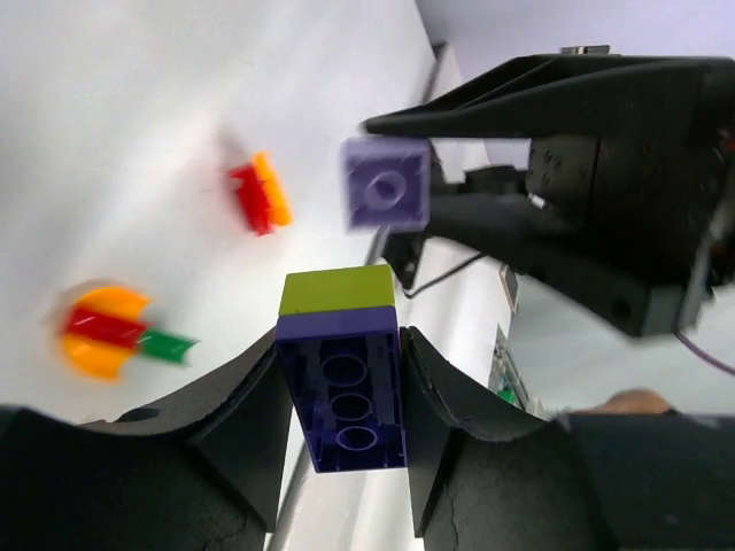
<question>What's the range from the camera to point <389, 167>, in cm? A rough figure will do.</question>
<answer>It's roughly 17cm from the lens.</answer>
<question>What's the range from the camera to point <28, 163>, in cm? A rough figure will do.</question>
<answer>It's roughly 21cm from the lens.</answer>
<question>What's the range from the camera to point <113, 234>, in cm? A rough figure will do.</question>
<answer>It's roughly 24cm from the lens.</answer>
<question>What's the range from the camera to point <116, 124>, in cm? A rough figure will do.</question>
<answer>It's roughly 24cm from the lens.</answer>
